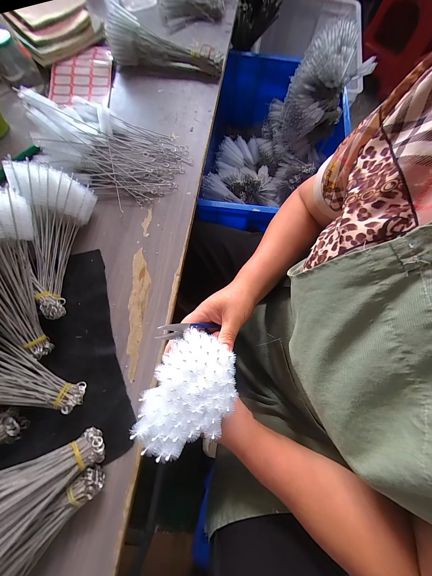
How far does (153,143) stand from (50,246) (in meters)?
0.263

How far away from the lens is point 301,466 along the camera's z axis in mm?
256

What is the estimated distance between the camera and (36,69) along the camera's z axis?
43.7cm

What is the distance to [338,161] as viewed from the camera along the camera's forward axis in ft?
0.895

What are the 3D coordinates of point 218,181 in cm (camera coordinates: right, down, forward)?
(0.6, -28.6, 60.6)

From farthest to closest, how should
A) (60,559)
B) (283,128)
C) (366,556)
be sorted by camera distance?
(283,128) → (60,559) → (366,556)

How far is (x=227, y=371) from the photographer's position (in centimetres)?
24.9

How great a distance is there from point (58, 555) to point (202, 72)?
0.822m

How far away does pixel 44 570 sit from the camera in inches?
9.52

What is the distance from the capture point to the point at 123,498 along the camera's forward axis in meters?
0.262

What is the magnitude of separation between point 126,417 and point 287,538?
0.245 meters

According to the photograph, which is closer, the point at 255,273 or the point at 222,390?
the point at 222,390

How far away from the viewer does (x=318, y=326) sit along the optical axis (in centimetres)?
20.4

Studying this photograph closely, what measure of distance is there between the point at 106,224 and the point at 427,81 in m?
0.396

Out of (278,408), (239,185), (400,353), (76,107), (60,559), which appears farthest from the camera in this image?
(239,185)

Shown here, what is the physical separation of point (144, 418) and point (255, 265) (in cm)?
24.2

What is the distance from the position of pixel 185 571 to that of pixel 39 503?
0.700 metres

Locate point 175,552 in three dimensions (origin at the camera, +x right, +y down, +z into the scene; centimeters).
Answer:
(-12.6, 82.0, 66.6)

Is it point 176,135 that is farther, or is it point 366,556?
point 176,135

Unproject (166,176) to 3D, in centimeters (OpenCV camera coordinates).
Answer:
(-8.9, -19.7, 40.0)

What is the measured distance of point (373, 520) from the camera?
0.221m

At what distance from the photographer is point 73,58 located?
0.463m

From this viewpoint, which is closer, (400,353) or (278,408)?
(400,353)
